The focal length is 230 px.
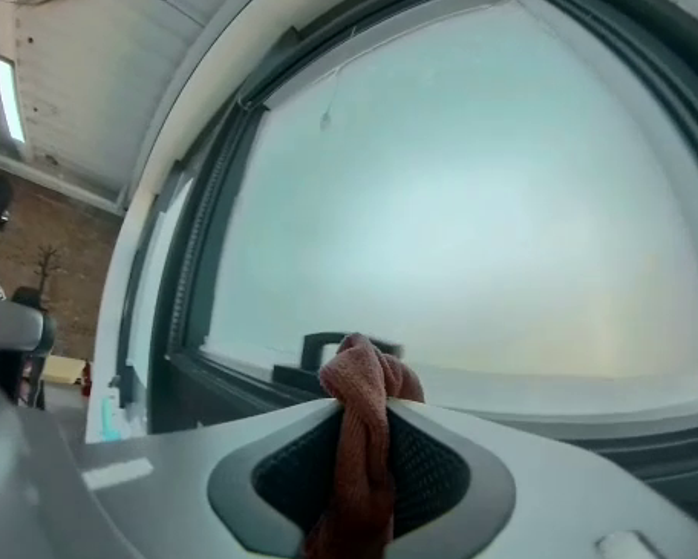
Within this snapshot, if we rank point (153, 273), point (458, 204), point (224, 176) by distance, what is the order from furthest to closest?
point (153, 273) > point (224, 176) > point (458, 204)

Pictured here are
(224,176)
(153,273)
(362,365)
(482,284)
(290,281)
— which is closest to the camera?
(362,365)

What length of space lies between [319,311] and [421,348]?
0.465ft

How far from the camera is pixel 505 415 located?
0.475 ft

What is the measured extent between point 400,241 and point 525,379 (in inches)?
7.13

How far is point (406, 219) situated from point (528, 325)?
0.165 meters

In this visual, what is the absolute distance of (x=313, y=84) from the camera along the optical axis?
555 millimetres

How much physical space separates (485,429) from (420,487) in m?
0.034

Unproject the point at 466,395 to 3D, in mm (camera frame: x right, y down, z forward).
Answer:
(99, 100, 169)

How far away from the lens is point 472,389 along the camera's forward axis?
0.167 m

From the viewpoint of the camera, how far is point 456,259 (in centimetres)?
20.6

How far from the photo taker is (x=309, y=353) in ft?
0.784

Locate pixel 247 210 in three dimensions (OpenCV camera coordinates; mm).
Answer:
(-245, -165, 527)

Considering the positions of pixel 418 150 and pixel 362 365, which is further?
pixel 418 150

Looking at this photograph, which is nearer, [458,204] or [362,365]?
[362,365]

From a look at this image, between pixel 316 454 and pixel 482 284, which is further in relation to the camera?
pixel 482 284

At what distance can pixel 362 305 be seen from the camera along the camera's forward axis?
0.257m

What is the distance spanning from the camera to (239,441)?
0.189ft

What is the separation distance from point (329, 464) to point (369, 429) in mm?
25

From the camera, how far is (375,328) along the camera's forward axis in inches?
9.39

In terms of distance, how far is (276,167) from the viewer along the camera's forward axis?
50.1 centimetres

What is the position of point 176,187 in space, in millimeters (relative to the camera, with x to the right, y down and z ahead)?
(-1616, -861, 1845)

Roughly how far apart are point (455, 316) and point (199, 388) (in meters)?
0.391
